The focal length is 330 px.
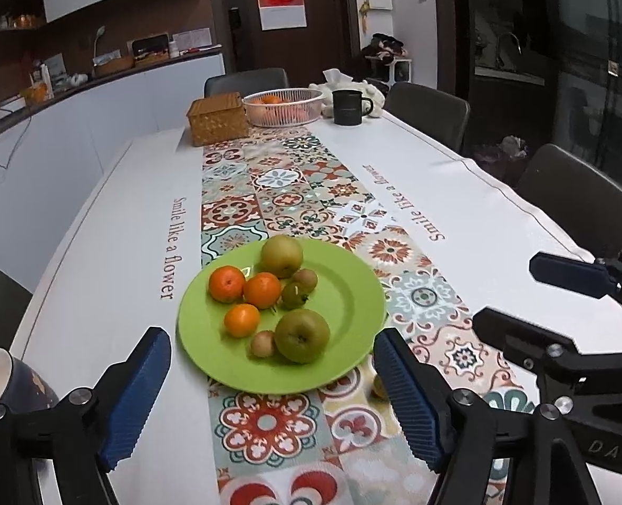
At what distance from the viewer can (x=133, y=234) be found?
0.49m

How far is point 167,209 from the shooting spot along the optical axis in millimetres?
551

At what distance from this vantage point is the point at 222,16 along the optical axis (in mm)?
1628

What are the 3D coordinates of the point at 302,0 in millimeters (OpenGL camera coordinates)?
(3, 1809, -1821)

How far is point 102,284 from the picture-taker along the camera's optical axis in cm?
39.5

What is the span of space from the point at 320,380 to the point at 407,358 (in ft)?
0.59

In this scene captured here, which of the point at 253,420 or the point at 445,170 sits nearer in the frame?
the point at 253,420

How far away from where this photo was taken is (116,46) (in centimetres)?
148.6

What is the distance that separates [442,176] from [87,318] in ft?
2.15

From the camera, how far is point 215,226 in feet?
1.62

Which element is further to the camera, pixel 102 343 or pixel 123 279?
pixel 123 279

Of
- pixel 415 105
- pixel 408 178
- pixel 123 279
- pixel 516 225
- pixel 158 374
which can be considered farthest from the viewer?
pixel 415 105

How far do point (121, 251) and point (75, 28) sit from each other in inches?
80.78

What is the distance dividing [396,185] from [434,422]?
544 millimetres

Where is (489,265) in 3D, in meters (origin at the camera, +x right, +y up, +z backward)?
(0.243, -0.019, -0.393)

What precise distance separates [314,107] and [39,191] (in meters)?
1.14

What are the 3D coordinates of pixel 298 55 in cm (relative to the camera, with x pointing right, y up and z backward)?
(-5.4, 144.6, -207.6)

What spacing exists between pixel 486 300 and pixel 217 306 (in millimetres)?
316

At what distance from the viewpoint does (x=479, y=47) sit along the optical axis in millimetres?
1865

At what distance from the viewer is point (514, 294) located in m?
0.35

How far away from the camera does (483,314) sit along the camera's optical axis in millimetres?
132

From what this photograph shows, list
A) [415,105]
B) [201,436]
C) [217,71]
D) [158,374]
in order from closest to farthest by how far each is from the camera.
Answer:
[158,374], [201,436], [415,105], [217,71]
